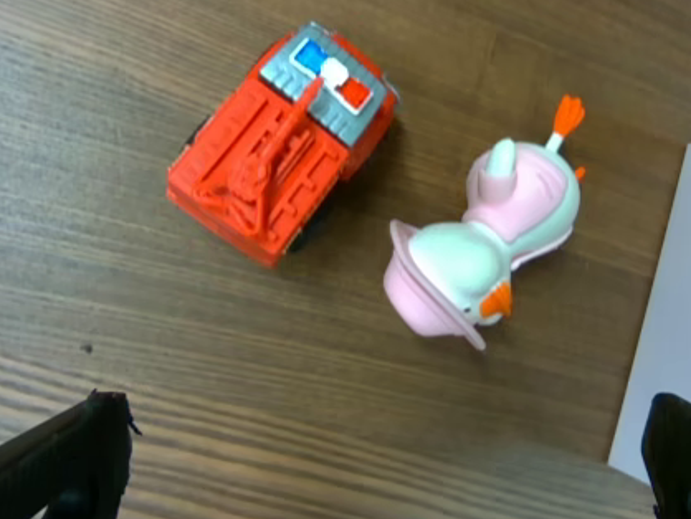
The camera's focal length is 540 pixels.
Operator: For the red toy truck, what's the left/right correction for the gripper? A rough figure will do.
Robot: 3 centimeters left
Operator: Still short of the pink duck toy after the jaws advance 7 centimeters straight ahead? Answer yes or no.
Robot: yes
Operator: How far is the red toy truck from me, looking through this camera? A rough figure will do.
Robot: approximately 18 centimeters
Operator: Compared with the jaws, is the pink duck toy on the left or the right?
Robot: right
